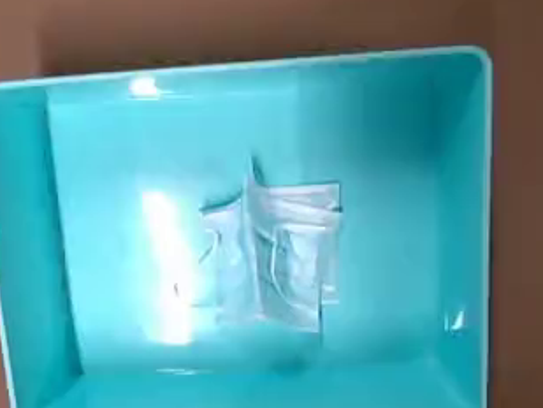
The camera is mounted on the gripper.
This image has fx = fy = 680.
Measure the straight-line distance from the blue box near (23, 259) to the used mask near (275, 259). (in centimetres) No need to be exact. 19 centimetres
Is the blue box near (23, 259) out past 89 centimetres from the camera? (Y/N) N
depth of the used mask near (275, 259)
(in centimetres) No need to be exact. Around 53 centimetres.
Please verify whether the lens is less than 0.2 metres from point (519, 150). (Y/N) N
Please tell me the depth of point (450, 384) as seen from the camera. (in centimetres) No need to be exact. The camera is 50 centimetres from point (450, 384).
